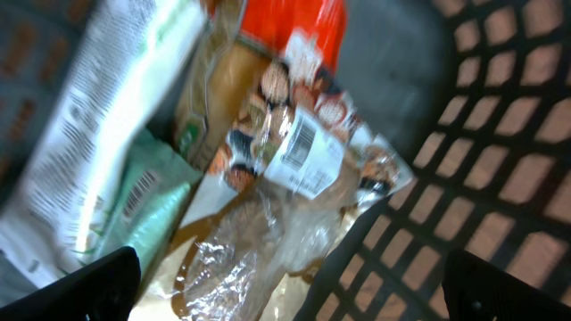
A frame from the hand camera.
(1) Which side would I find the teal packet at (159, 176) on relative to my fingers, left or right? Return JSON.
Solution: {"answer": "left"}
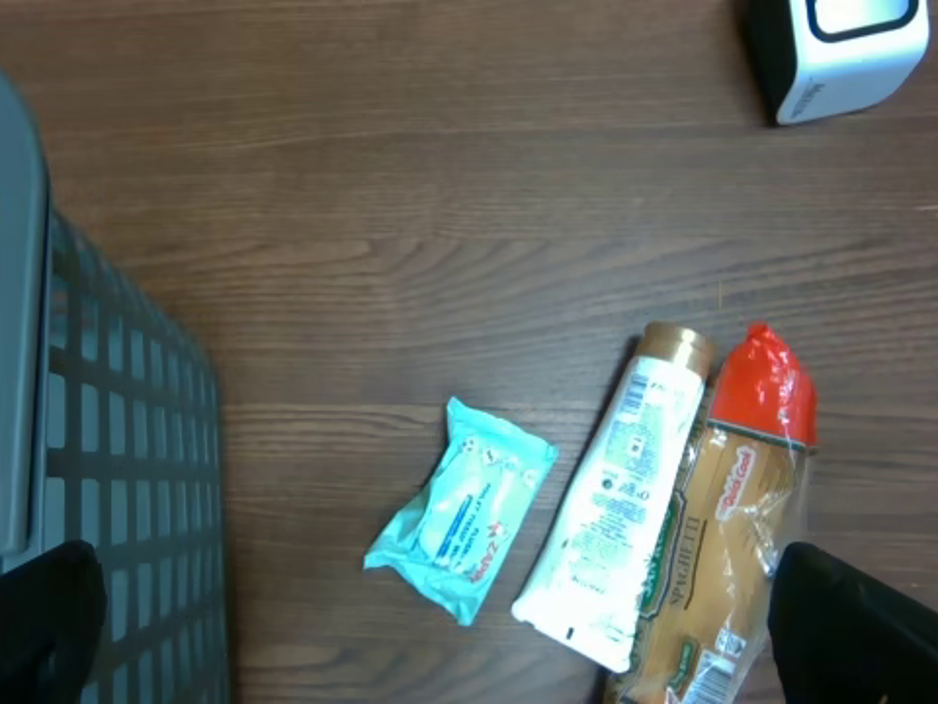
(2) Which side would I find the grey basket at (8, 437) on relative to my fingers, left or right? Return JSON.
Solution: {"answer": "left"}
